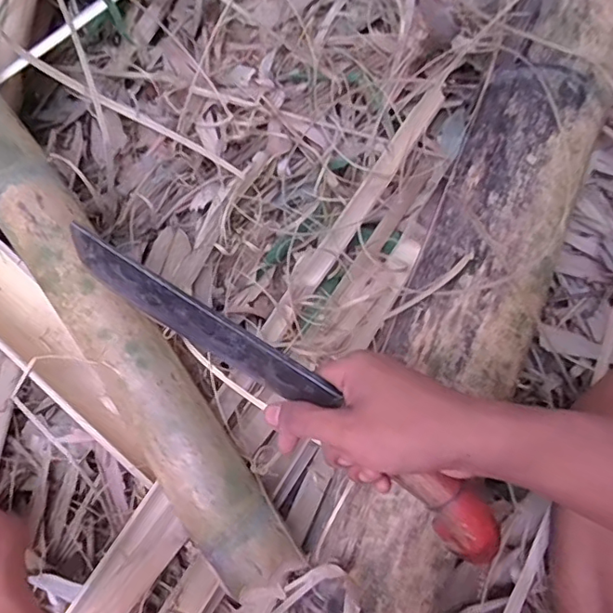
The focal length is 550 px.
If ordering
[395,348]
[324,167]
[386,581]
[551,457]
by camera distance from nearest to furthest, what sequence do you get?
1. [551,457]
2. [386,581]
3. [395,348]
4. [324,167]

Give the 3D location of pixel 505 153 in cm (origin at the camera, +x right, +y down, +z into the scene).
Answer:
(16.9, -12.9, 46.6)

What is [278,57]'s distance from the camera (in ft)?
2.001

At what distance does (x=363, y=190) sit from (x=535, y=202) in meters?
0.161

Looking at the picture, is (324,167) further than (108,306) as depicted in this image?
Yes

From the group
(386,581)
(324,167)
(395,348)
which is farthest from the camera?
(324,167)

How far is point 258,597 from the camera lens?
1.336 ft

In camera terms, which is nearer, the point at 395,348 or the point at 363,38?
the point at 395,348

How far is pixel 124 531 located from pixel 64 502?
7.4 centimetres

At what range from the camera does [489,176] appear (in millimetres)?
468

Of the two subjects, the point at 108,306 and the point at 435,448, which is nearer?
the point at 435,448

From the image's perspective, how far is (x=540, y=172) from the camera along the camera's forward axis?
456 millimetres

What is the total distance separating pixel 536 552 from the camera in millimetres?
437

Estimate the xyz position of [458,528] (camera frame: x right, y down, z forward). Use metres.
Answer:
(0.095, 0.139, 0.344)

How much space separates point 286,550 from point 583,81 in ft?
1.499

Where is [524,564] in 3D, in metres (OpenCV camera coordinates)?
(0.176, 0.208, 0.444)

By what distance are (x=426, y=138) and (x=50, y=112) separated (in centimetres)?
42.9

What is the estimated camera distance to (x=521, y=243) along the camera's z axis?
44.7cm

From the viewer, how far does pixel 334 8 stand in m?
0.608

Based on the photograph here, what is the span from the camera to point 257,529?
1.374 feet

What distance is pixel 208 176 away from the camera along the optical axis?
566 millimetres

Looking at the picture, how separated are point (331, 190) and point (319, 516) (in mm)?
326

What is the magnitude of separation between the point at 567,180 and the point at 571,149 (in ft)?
0.090
